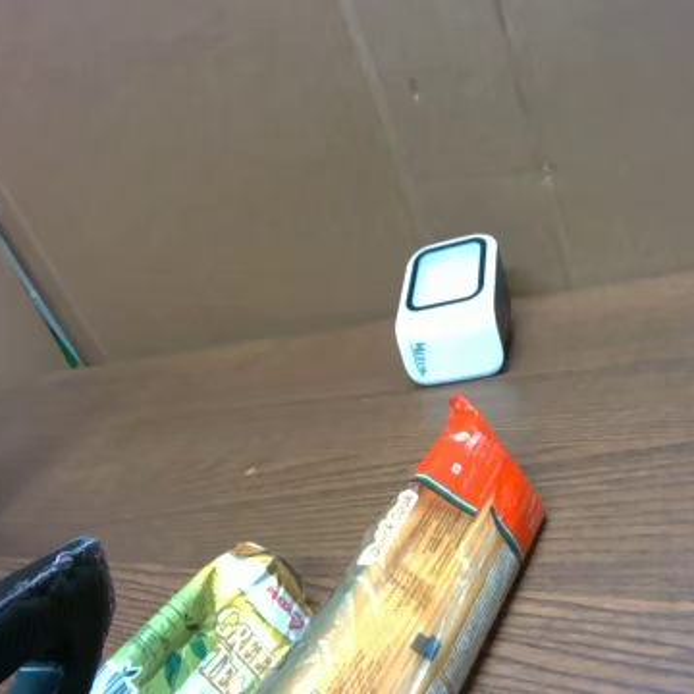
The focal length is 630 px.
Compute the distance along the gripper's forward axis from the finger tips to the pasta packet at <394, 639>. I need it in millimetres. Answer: 118 millimetres
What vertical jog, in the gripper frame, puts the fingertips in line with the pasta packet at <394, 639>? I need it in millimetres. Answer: down 154 millimetres
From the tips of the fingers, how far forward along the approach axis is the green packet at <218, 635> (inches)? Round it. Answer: 6 inches
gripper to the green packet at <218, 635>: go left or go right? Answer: left
